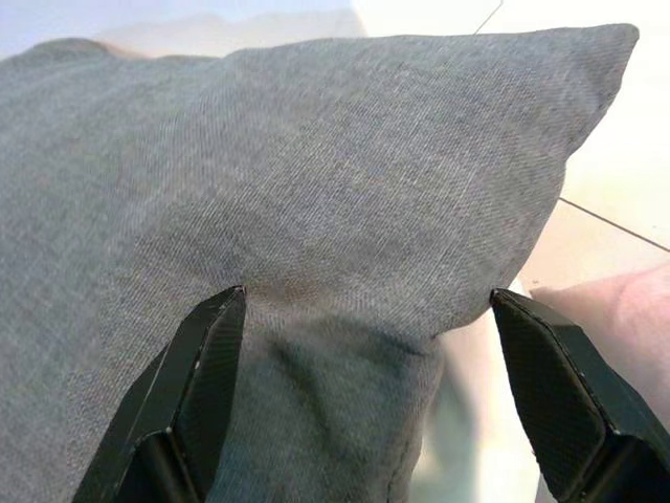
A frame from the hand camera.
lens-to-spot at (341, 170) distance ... 0.121 m
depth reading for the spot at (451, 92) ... 0.127 m
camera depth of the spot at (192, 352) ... 0.081 m
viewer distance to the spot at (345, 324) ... 0.114 m
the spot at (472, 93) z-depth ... 0.126 m
